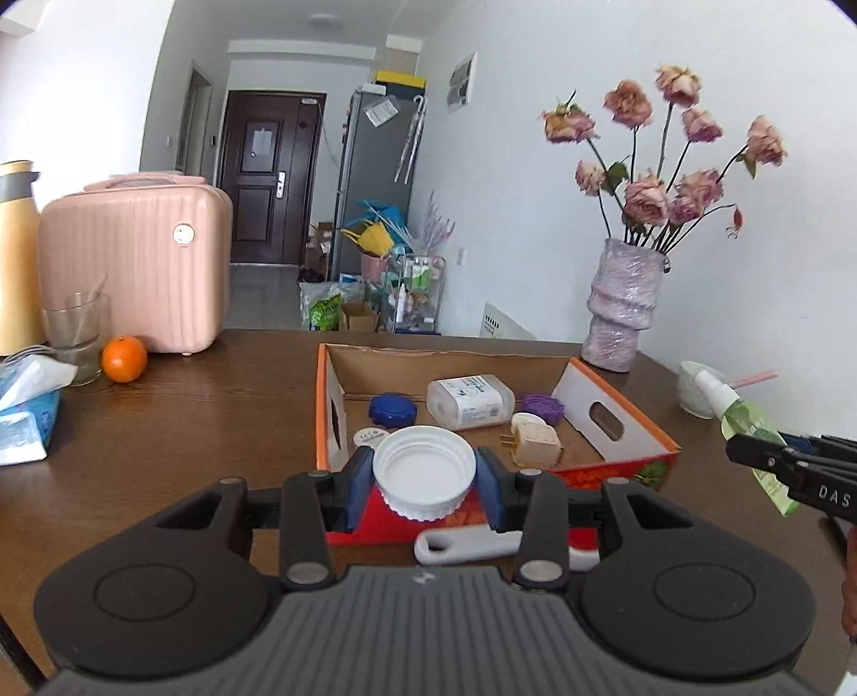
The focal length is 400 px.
Input: Which is nearer in depth, the white lid at pixel (x=423, y=467) or the pink suitcase?
A) the pink suitcase
B) the white lid
Output: B
Input: Quick one: depth of the white bottle at pixel (x=465, y=402)?
A) 29.9 inches
B) 16.5 inches
Output: B
Input: Can u tell how long the white bottle at pixel (x=465, y=402) is
A) 3.9 inches
B) 17.3 inches
C) 8.2 inches
Output: A
